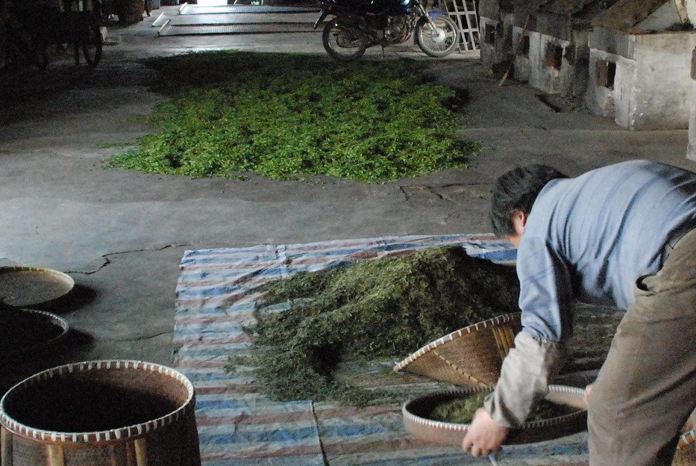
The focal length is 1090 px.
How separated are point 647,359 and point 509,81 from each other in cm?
1143

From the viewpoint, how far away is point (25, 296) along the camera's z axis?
574cm

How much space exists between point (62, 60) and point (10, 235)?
428 inches

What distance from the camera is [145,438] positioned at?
307cm

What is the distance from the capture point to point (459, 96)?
12484 mm

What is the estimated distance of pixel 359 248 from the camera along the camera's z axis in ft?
20.8

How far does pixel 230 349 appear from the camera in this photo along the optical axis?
4942 mm

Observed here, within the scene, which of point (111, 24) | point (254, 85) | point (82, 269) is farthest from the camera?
point (111, 24)

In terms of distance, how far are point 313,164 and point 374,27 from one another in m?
8.58

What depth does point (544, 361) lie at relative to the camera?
2.90 m

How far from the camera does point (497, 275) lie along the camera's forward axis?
5126 mm

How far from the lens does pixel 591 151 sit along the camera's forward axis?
9383 millimetres

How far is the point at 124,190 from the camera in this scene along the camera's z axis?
8171 mm

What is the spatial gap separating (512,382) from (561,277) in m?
0.32

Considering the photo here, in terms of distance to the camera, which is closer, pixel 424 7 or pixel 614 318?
pixel 614 318

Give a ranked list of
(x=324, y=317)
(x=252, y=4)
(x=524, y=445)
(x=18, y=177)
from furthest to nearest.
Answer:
(x=252, y=4) > (x=18, y=177) > (x=324, y=317) > (x=524, y=445)

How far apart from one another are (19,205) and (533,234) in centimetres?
561

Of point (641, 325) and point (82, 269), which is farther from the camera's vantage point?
point (82, 269)

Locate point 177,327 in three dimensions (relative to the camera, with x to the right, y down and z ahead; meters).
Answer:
(-0.80, 0.44, 5.22)

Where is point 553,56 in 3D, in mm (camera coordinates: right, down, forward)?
(2411, -2066, 12600)

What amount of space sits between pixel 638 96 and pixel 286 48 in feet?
30.2

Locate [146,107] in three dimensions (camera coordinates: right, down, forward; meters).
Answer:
(-2.21, -1.38, 12.16)

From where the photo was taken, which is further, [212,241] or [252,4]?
[252,4]
